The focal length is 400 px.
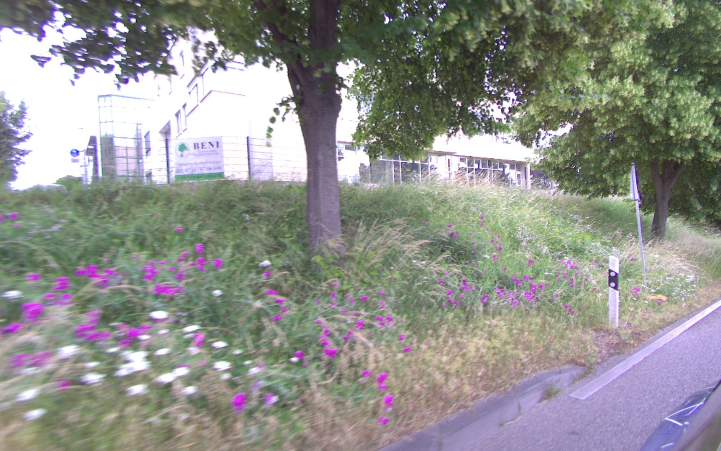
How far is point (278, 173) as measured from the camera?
7733mm

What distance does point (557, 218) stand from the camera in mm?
12456

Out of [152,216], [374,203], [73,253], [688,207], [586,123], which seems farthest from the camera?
[688,207]

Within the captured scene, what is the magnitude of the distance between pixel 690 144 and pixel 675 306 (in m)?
7.02

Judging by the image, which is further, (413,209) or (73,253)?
(413,209)

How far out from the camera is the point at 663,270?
30.9 feet

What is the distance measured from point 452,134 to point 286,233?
3.18 m

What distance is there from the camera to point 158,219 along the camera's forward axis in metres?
4.93

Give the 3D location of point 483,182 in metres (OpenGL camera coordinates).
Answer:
(3.79, 1.29, -12.19)

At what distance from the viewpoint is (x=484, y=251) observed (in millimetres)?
7965

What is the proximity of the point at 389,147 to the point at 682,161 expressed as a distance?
11.9 meters

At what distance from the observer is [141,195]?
610 cm

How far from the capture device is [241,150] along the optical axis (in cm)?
1753

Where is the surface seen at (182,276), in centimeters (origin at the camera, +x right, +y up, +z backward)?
(-163, -45, -363)

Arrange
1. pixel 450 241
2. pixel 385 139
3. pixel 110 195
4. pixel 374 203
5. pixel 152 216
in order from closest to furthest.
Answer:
1. pixel 152 216
2. pixel 110 195
3. pixel 450 241
4. pixel 374 203
5. pixel 385 139

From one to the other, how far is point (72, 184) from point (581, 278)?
8092mm

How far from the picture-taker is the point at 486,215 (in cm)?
1046

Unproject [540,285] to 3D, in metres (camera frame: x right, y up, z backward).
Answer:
(2.70, -0.86, -5.96)

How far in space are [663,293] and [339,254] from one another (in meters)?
6.93

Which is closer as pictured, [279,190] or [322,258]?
[322,258]

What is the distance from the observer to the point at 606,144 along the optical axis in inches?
505

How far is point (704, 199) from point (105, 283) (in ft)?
69.9
